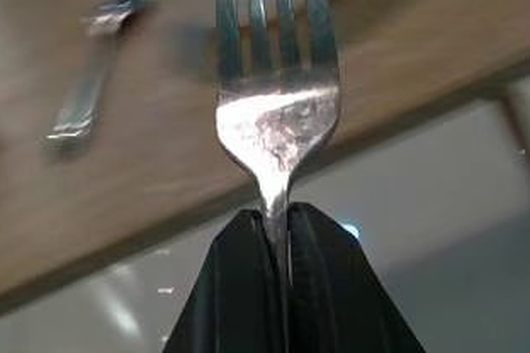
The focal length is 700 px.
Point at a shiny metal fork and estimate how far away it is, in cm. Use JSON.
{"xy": [276, 106], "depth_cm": 12.7}
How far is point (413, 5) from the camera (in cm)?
32.0
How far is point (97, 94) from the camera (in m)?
0.419
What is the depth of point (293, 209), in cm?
10.1
